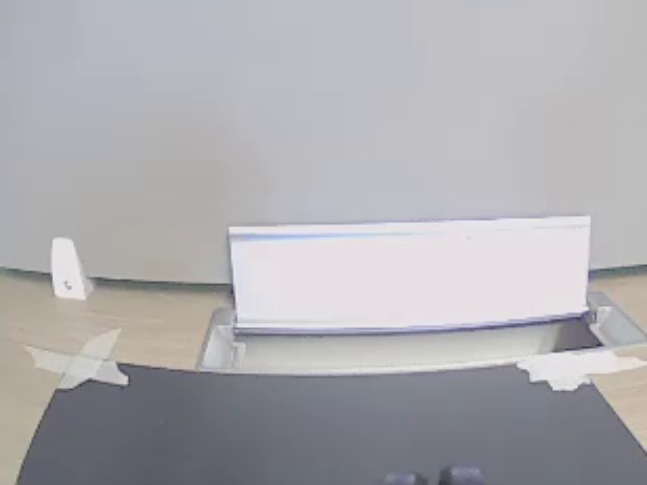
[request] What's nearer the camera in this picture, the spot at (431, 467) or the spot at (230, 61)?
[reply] the spot at (431, 467)
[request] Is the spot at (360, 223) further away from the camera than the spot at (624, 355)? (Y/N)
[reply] Y
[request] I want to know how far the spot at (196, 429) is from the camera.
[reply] about 339 millimetres
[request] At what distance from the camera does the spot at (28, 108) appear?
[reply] about 467 millimetres
